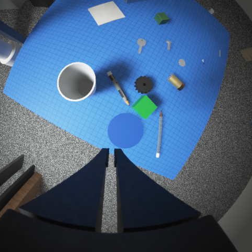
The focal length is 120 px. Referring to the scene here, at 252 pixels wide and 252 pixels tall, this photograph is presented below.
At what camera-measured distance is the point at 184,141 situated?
1.237 ft

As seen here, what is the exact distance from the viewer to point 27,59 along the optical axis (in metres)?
0.255

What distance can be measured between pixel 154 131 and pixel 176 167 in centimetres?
16.9

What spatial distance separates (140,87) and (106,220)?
2.034 m

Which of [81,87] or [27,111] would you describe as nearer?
[81,87]

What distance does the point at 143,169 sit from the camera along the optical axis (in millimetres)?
1391

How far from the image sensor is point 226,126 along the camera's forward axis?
1482mm

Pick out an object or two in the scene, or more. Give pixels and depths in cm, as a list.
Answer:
- pencil (159, 135): 34.8 cm
- key (140, 44): 29.6 cm
- gear (140, 86): 30.2 cm
- block (144, 106): 29.3 cm
- marker (118, 87): 30.6 cm
- cup (76, 82): 27.7 cm

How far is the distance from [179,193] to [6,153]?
8.758ft

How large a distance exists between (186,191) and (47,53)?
2.211 m

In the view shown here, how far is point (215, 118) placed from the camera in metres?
1.416

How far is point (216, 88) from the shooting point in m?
0.360

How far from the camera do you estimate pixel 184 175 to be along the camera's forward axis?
1.512 m

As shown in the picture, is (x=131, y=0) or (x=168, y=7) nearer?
(x=131, y=0)

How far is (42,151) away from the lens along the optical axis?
3.889ft

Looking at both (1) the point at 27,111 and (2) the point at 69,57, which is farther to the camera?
(1) the point at 27,111

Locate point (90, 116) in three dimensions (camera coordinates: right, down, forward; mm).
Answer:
(-96, -27, 321)

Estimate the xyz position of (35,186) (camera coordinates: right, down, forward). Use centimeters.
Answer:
(-110.2, 76.7, 108.1)
